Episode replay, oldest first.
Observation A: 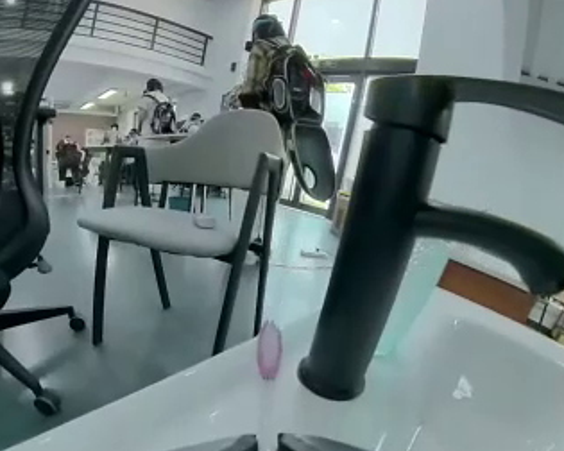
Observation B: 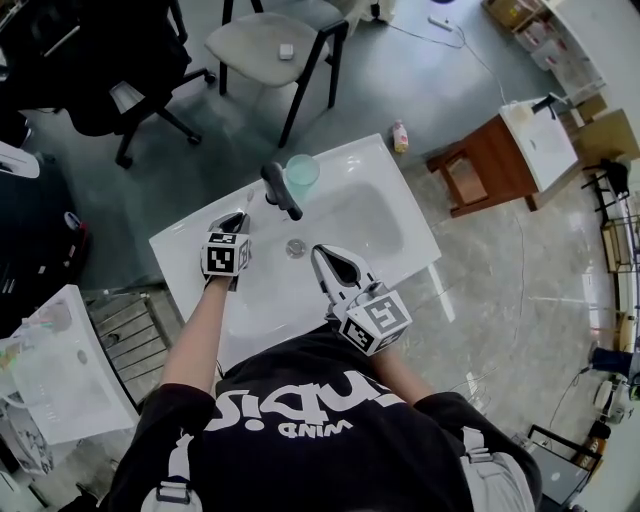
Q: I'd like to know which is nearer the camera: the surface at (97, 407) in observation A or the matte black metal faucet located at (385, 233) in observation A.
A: matte black metal faucet located at (385, 233) in observation A
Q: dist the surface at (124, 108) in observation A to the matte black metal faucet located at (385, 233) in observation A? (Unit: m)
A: 5.97
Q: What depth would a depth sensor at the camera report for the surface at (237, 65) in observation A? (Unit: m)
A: 5.18
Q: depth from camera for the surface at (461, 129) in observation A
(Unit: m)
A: 2.51
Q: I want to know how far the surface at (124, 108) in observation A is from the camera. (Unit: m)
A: 4.76
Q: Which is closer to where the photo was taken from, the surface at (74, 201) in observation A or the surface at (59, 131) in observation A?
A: surface at (74, 201) in observation A
